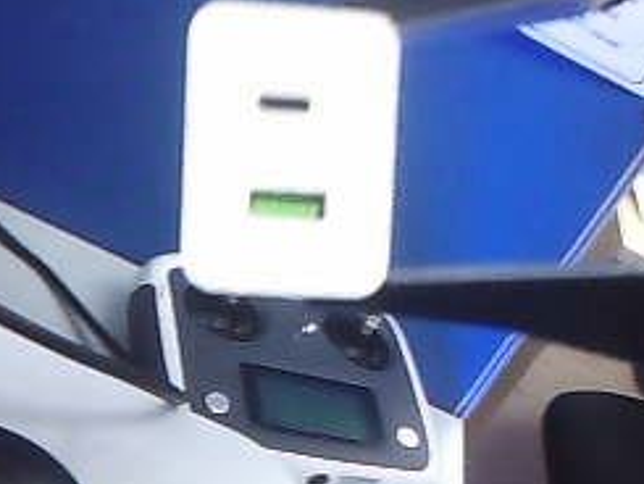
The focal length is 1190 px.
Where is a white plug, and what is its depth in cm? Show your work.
Pixel: (293, 85)
Edge pixels: (284, 293), (295, 6)
Apparent size = √((295 − 284)² + (293 − 6)²) = 287 px
Actual size ≈ 4.4 cm
Distance from the camera = focal length × actual size / apparent size = 1190 × 4.4 / 287 = 18.2 cm
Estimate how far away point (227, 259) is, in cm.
18.3
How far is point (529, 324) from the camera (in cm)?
21.7
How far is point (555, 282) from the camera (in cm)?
21.4
